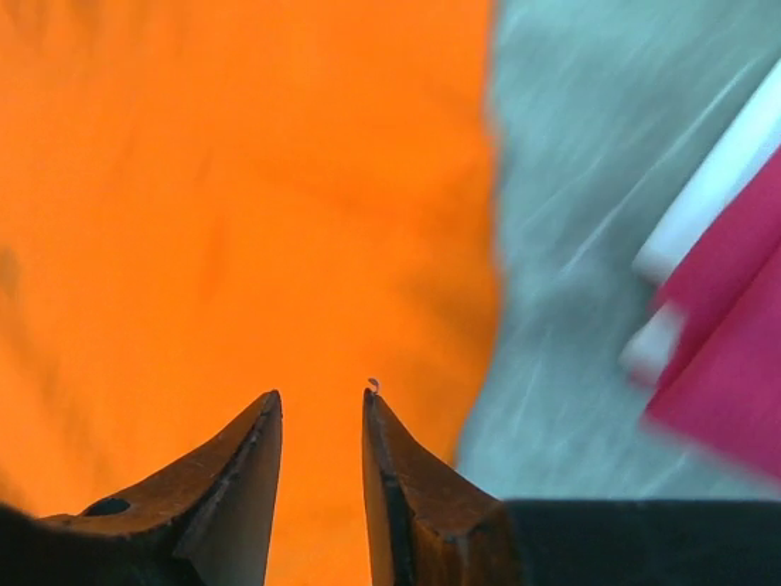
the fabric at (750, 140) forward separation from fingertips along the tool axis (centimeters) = 8.6
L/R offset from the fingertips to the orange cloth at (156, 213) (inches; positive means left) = 2.7
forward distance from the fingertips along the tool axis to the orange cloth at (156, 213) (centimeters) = 10.0
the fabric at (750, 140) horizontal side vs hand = right
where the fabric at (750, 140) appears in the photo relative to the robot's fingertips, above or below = above
